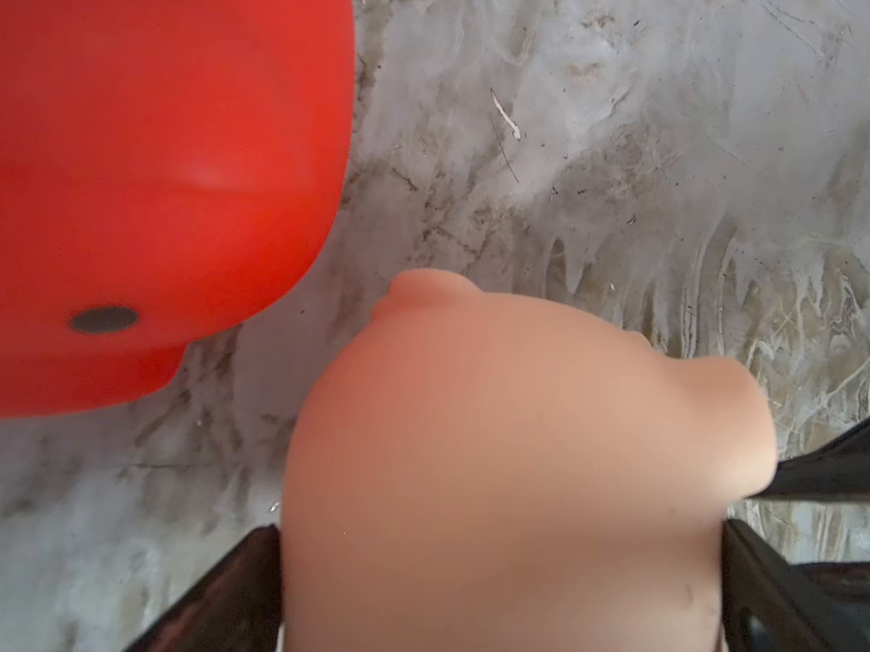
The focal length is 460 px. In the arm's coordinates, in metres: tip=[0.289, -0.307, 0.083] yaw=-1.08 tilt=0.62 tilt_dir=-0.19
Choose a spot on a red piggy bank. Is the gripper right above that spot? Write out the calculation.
Red piggy bank: at (38, 245)
Going straight down, the gripper lands at: (503, 547)
Error right in the image ≈ -0.066 m
Error up in the image ≈ 0.055 m
Image right, in the arm's axes = (cos(yaw), sin(yaw)) = (cos(-1.08), sin(-1.08)) = (0.471, -0.882)
Image up, in the arm's axes = (-sin(yaw), cos(yaw)) = (0.882, 0.471)
Move = error right × image right + error up × image up = -0.066 × (0.471, -0.882) + 0.055 × (0.882, 0.471) = (0.017, 0.084) m
Goal = tip + move = (0.289, -0.307) + (0.017, 0.084) = (0.306, -0.223) m
Length of the move = √(0.017² + 0.084²) = 0.086 m
Lined up (within 0.02 m)? 0.086 ≥ 0.02, so no
